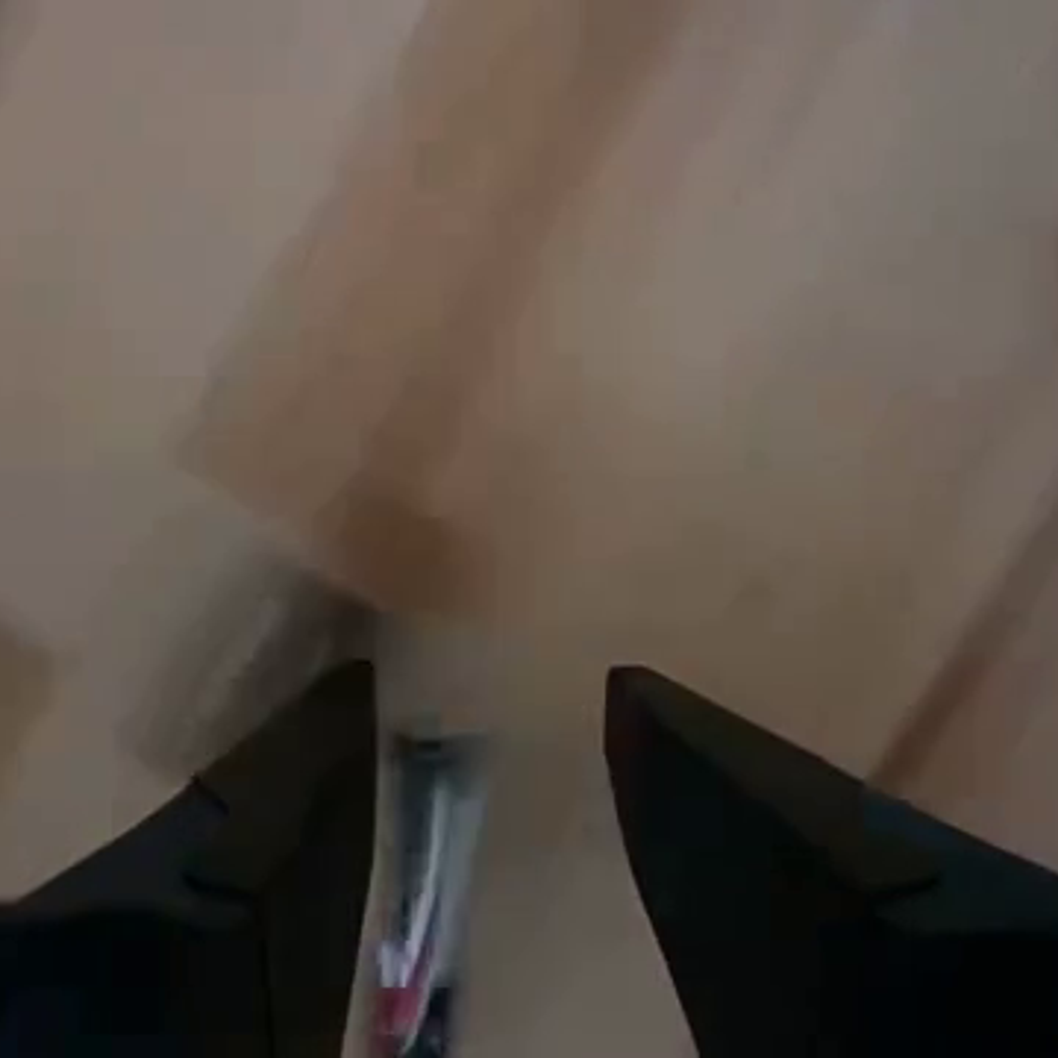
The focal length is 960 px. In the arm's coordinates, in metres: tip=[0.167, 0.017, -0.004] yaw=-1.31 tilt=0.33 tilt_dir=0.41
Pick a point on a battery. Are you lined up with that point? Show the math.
Battery: at (418, 853)
Going straight down, the gripper lands at: (487, 696)
Error right in the picture ~ -0.008 m
Error up in the picture ~ -0.019 m
Picture right, in the arm's axes = (cos(yaw), sin(yaw)) = (cos(-1.31), sin(-1.31)) = (0.258, -0.966)
Picture up, in the arm's axes = (-sin(yaw), cos(yaw)) = (0.966, 0.258)
Move = error right * picture right + error up * picture up = -0.008 * (0.258, -0.966) + (-0.019) * (0.966, 0.258) = (-0.020, 0.003) m
New position = tip + move = (0.167, 0.017) + (-0.020, 0.003) = (0.147, 0.020) m
Length of the move = sqrt((-0.020)**2 + 0.003**2) = 0.02022 m
Lined up (within 0.02 m)? 0.02022 >= 0.02, so no
